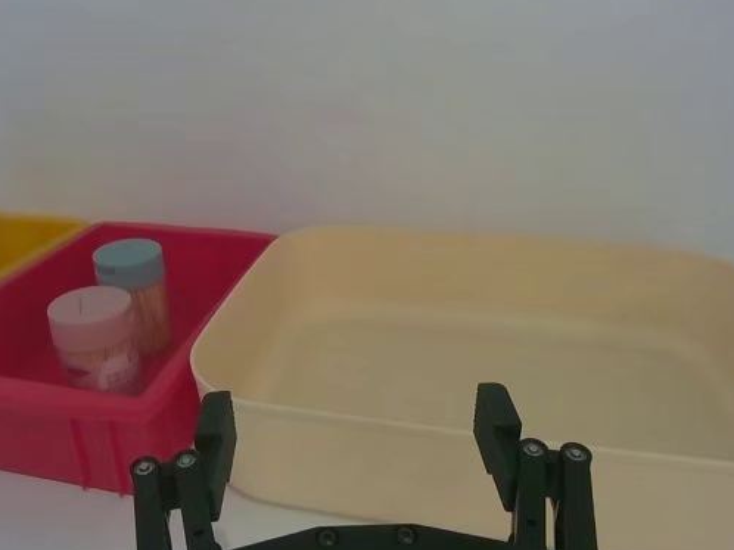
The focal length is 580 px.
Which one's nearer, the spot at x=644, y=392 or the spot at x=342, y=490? The spot at x=342, y=490, it seems.
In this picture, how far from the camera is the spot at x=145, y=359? That's 16.1 in.
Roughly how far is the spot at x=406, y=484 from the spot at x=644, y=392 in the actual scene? Close to 8.9 in.
